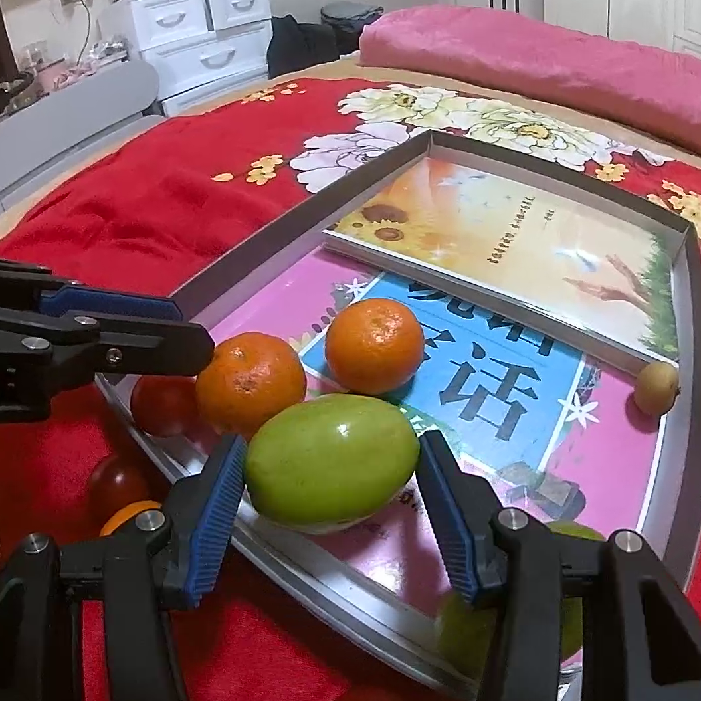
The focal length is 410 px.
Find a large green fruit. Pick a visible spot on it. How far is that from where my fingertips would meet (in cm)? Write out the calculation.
Where the fingertips would meet: pixel (336, 447), depth ~ 12.9 cm
Large green fruit: pixel (331, 458), depth ~ 10.7 cm
Forward = object depth - fingertip depth = 10.7 - 12.9 = -2.2 cm
Right of the fingertips ~ -0.1 cm
Down from the fingertips ~ -0.3 cm
Straight-line distance = sqrt(forward**2 + right**2 + down**2) = sqrt((-2.2)**2 + (-0.1)**2 + (-0.3)**2) = 2.2 cm
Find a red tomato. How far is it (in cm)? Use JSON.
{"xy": [117, 483], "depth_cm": 13.0}
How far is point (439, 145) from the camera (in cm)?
29.8
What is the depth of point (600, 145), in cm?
32.3
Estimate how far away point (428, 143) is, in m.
0.302
